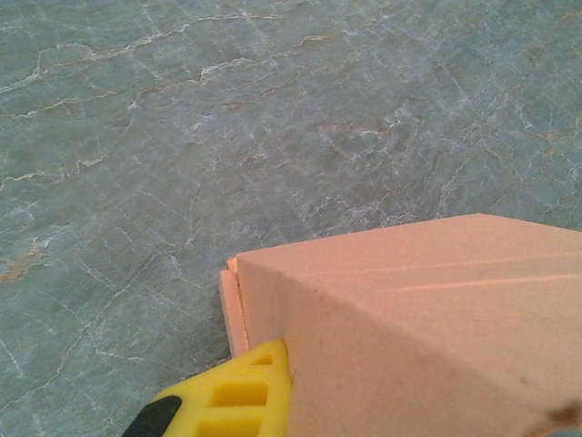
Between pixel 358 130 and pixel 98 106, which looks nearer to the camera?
pixel 98 106

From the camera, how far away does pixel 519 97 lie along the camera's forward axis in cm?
31.0

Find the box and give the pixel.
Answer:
(418, 310)

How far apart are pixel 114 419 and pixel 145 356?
0.092 ft

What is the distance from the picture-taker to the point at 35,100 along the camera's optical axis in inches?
7.80

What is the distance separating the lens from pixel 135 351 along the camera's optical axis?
16.9cm

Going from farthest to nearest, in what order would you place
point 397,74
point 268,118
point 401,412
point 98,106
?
point 397,74, point 268,118, point 98,106, point 401,412

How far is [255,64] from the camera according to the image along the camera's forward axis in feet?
0.810

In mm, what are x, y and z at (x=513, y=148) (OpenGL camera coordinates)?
(182, 57, -285)

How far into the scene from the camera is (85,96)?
0.678 feet

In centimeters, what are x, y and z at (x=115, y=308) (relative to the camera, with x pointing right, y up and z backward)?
(-8.3, -4.3, -17.3)

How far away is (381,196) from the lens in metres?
0.236

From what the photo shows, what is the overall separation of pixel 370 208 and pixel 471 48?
0.201m

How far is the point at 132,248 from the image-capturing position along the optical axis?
185 mm

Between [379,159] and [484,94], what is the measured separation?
0.132 metres

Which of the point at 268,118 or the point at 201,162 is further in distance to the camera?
the point at 268,118

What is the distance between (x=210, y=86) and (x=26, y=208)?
126 mm

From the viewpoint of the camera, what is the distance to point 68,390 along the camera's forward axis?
15.8cm
